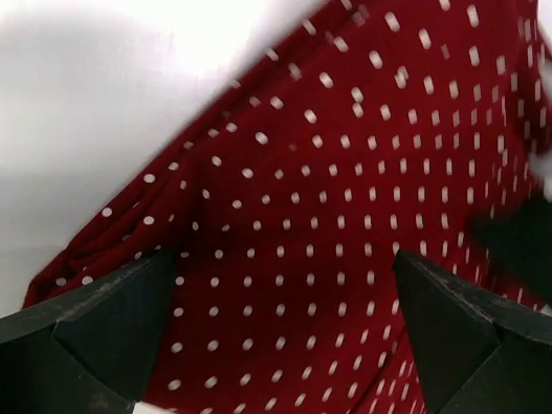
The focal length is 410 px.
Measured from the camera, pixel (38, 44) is 12 centimetres away.
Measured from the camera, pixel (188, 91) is 14 centimetres away.
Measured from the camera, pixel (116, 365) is 11 centimetres away.
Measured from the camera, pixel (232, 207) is 15 centimetres away.
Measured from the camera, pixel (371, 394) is 21 centimetres away.
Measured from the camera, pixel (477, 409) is 8 centimetres away.
